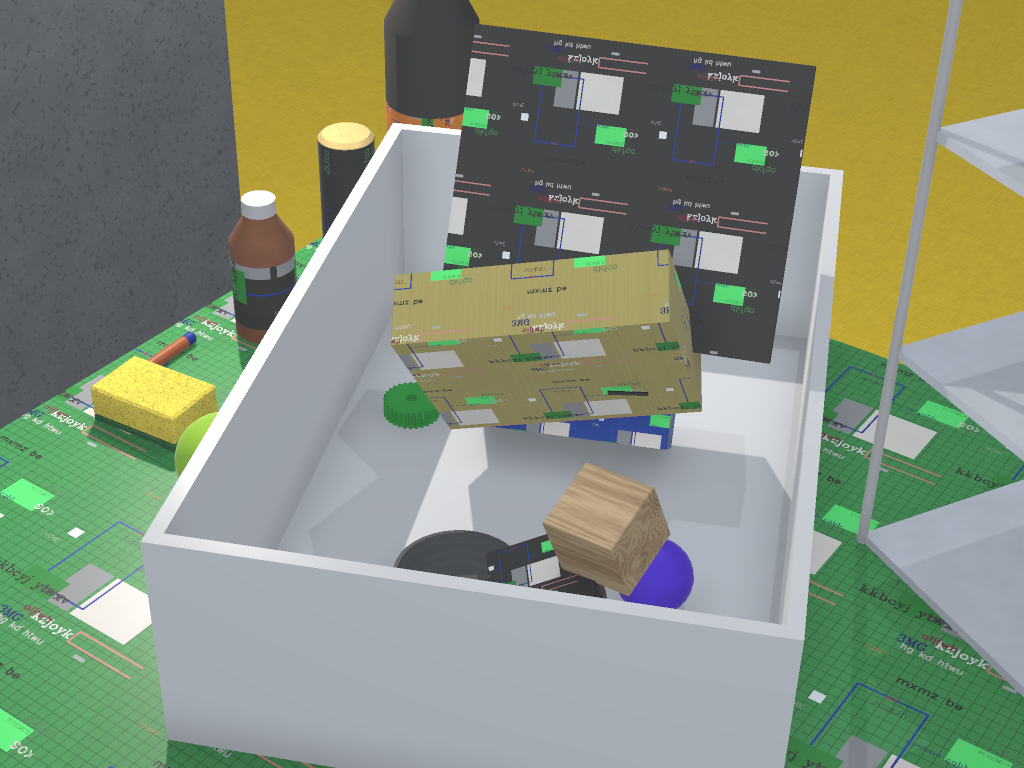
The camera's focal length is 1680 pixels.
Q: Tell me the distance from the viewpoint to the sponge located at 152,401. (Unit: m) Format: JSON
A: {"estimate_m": 1.37}
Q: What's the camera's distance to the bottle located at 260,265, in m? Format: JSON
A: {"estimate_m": 1.46}
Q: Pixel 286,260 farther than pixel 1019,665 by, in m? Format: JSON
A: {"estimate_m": 0.30}
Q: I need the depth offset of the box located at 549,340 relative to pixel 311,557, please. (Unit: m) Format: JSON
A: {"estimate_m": 0.18}
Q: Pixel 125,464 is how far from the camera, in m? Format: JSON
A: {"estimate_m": 1.36}
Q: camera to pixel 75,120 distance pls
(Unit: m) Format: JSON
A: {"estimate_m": 1.70}
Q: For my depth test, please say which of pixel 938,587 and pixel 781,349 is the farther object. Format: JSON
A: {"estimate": "pixel 781,349"}
